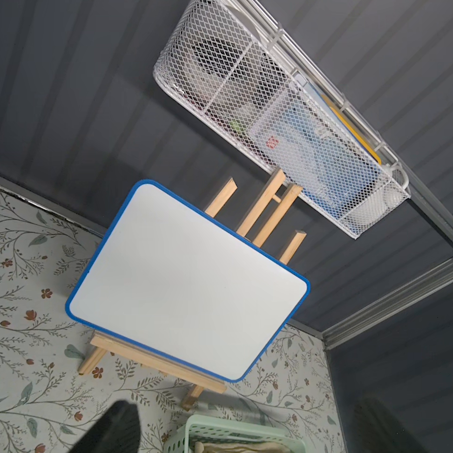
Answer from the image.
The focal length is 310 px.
Input: How big is the gap between the gripper tips and the basket at pixel (219, 72)? A rough figure will do.
Output: Approx. 14 inches.
Input: Where does the whiteboard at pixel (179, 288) sit laterally compared with the fingertips? A rough figure will do.
Output: 3 inches left.
Input: How far must you still advance to be level with the whiteboard? A rough figure will do.
Output: Approx. 12 inches.
